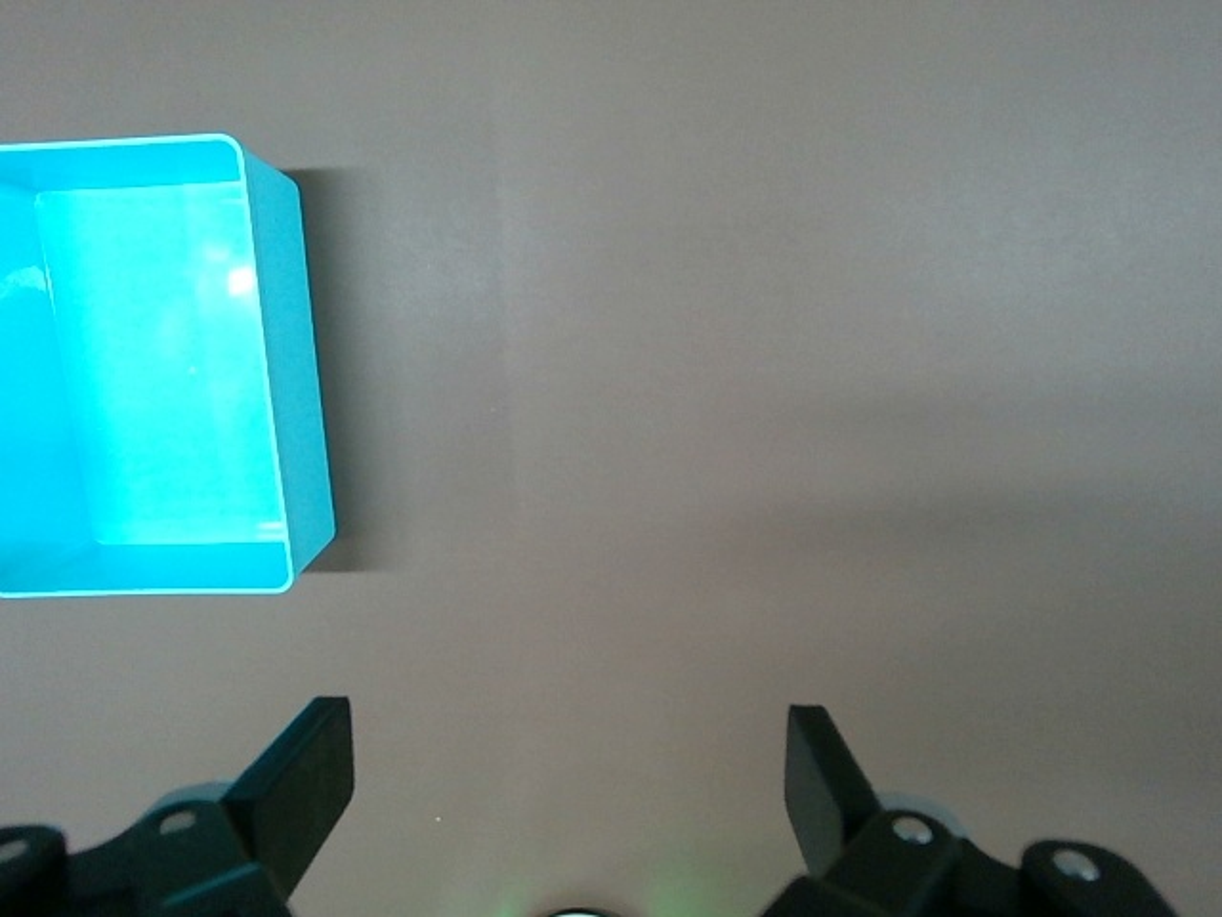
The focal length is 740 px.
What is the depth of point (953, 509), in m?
0.614
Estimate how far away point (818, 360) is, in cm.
59.5
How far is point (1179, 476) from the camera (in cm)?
60.1
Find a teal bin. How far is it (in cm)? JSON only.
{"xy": [163, 447], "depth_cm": 63.3}
